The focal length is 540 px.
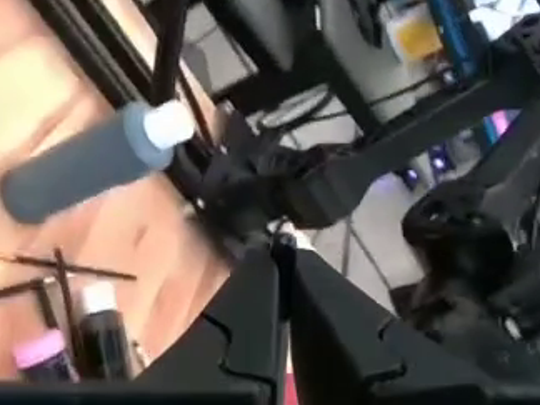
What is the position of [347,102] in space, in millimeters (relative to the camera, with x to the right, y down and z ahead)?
(128, -168, 913)

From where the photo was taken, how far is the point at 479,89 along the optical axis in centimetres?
53.2

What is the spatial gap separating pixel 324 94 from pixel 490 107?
408 millimetres

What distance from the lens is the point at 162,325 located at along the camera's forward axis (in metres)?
0.511

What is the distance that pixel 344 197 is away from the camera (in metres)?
0.563

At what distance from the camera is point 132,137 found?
0.341 m

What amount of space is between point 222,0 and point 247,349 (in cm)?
74.4

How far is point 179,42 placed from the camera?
0.494 meters

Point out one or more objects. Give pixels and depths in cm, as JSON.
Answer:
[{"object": "grey bottle", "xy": [89, 162], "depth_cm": 35.8}]

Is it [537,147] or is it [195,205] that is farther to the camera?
[195,205]

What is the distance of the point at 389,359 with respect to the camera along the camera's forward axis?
0.217 feet

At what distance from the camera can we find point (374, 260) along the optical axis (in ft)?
12.002

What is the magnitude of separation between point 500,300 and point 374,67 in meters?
0.797

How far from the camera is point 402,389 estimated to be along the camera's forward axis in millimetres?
59

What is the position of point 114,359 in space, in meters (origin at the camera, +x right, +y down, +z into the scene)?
(-0.119, 0.119, 0.408)

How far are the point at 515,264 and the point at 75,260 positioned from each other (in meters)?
0.328

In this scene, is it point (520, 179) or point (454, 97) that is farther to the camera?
point (454, 97)

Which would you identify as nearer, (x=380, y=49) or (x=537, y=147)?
(x=537, y=147)
